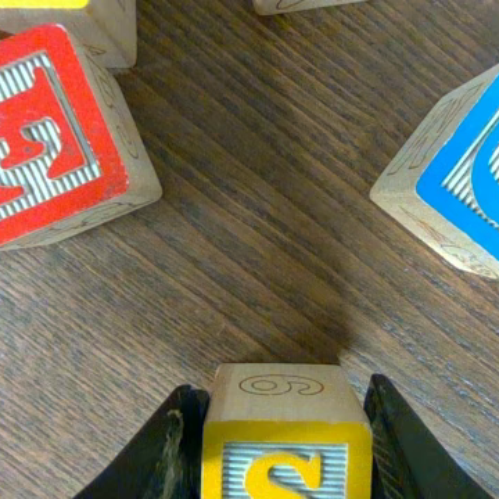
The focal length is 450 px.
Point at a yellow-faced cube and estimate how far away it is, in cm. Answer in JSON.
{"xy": [287, 434], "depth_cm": 7.3}
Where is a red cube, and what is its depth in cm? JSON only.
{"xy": [15, 112], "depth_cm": 7.3}
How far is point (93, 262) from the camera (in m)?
0.106
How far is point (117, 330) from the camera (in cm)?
10.8
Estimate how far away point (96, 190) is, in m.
0.075
